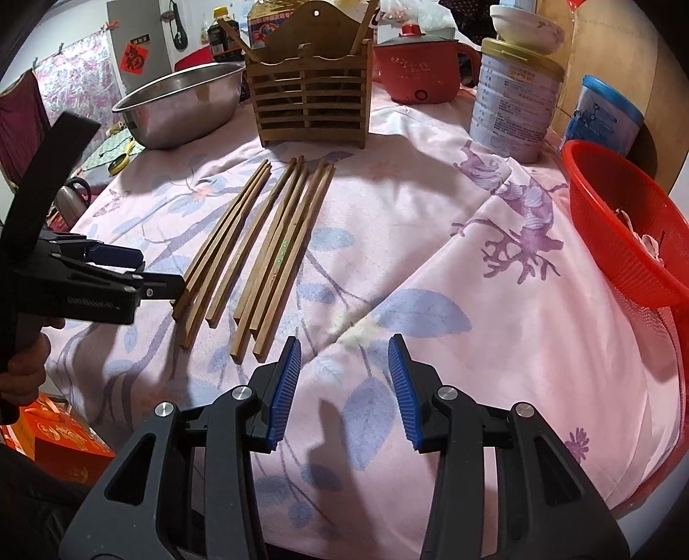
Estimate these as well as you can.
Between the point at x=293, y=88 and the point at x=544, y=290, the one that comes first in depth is the point at x=544, y=290.
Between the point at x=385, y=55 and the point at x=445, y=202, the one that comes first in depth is the point at x=445, y=202.
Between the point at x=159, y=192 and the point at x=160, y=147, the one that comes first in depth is the point at x=159, y=192.
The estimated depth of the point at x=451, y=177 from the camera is 26.4 centimetres.
